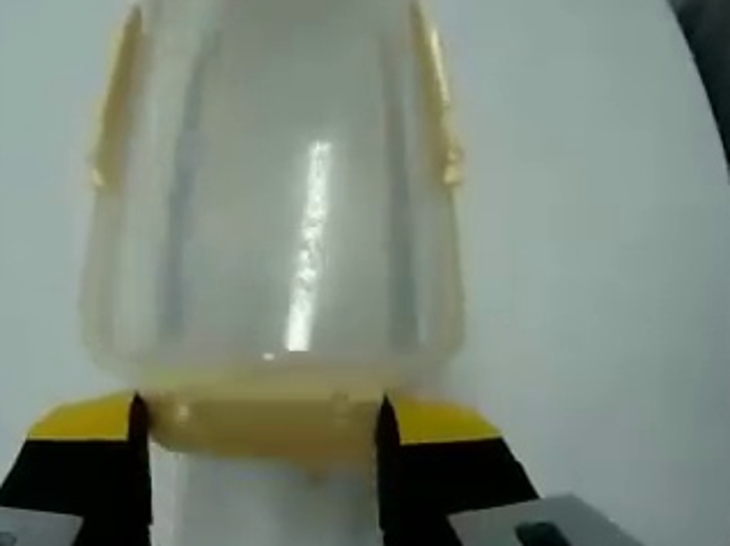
Say whether the spot at pixel x=42, y=239 is located less than 30 centimeters from the camera that shot this.
(A) No (B) Yes
Answer: (B)
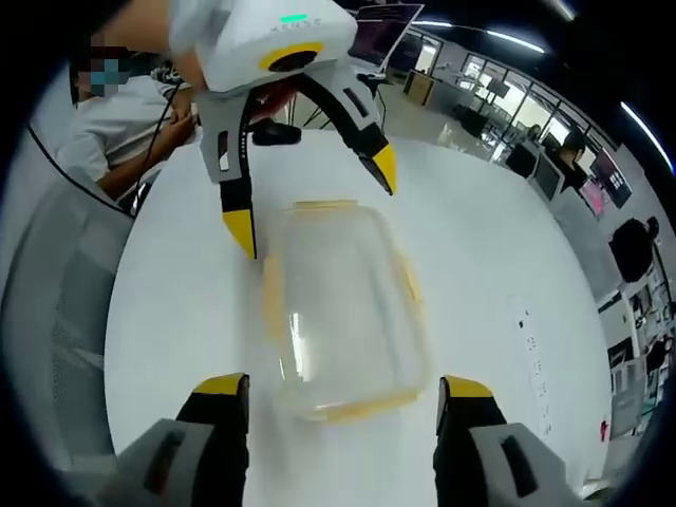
Say whether the spot at pixel x=317, y=200 is located less than 10 centimeters from the camera that shot this.
(A) Yes (B) No
Answer: (B)
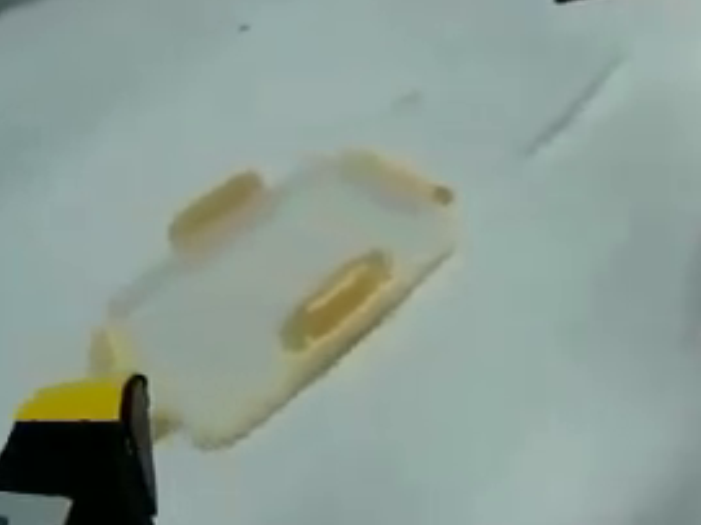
Say whether the spot at pixel x=115, y=407 is located less than 20 centimeters from the camera that shot this.
(A) No (B) Yes
Answer: (B)
